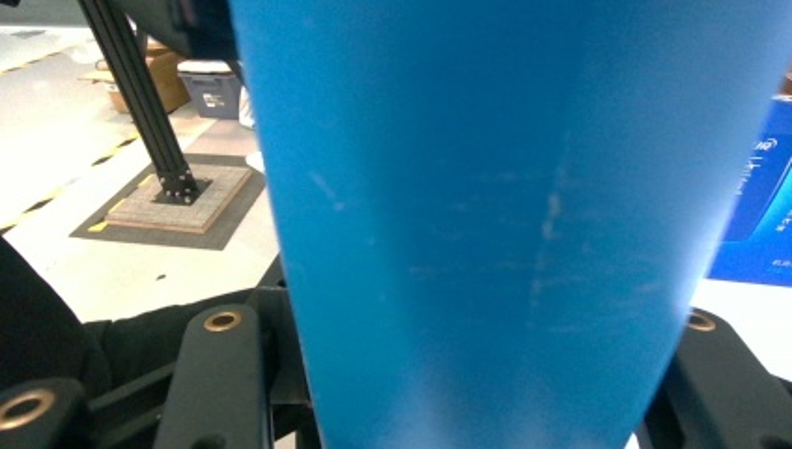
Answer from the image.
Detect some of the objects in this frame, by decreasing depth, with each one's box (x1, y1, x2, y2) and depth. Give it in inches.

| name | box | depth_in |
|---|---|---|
| cardboard box | [80, 49, 189, 112] | 88.3 |
| gray storage bin | [179, 64, 241, 120] | 85.2 |
| black metal post | [78, 0, 204, 204] | 50.1 |
| blue box | [710, 97, 792, 286] | 12.7 |

